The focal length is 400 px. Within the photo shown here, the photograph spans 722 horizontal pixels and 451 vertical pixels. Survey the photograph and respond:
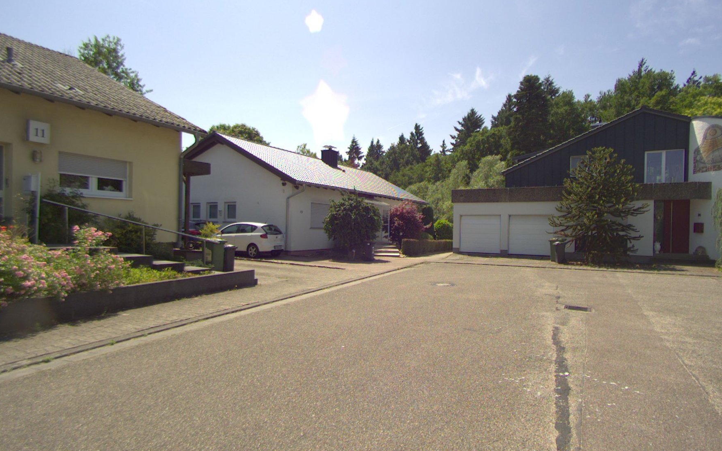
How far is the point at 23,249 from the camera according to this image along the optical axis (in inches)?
247

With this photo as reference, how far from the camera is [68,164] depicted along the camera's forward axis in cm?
974

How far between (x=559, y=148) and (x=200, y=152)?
66.7 ft

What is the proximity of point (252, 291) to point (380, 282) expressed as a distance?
3.48m

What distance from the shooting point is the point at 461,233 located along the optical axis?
2338 cm

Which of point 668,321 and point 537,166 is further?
point 537,166

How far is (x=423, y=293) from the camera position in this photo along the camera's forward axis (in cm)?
887

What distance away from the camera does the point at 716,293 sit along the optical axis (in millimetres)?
9427

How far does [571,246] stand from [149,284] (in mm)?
19461

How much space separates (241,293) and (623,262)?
16587 mm

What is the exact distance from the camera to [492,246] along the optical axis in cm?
2246

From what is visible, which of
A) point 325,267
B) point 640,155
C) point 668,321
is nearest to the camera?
point 668,321

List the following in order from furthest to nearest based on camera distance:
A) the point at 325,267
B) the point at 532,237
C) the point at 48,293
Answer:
the point at 532,237, the point at 325,267, the point at 48,293

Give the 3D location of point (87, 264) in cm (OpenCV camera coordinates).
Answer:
(-436, 59, 647)

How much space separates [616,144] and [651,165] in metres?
1.88

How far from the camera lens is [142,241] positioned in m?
10.4

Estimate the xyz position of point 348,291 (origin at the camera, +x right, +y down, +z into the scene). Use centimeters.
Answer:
(-29, 144, 905)

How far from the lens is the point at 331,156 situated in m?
30.4

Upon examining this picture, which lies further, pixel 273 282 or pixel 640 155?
pixel 640 155

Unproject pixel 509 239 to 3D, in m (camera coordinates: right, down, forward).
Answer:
(8.16, 0.73, 21.99)

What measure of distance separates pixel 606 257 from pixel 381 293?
584 inches

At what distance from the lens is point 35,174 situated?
27.9 feet

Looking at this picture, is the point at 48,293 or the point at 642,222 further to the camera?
the point at 642,222
